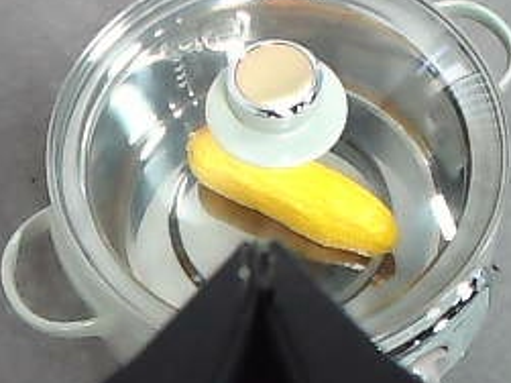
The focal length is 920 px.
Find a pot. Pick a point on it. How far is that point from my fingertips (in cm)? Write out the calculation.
Where the fingertips would meet: pixel (259, 273), depth ~ 13.3 cm
Pot: pixel (133, 229), depth ~ 52.8 cm
Forward = object depth - fingertip depth = 52.8 - 13.3 = 39.5 cm
Right of the fingertips ~ -7.2 cm
Down from the fingertips ~ 5.5 cm
Distance = sqrt(forward**2 + right**2 + down**2) = sqrt(39.5**2 + (-7.2)**2 + 5.5**2) = 40.5 cm
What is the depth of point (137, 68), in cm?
52.4
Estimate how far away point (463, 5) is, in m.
0.55
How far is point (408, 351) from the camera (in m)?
0.44
